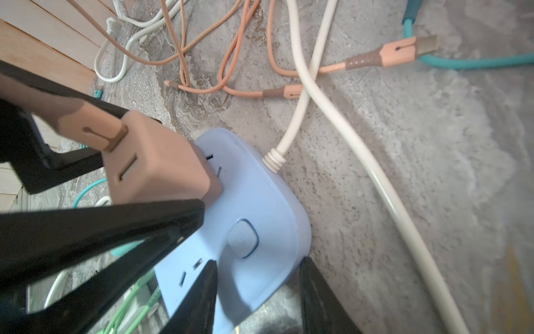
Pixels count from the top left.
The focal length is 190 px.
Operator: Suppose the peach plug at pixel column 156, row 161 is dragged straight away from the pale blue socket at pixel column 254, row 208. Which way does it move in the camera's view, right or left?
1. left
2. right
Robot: 1. left
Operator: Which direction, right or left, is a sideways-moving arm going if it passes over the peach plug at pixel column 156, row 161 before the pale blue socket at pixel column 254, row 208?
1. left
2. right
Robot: 2. right
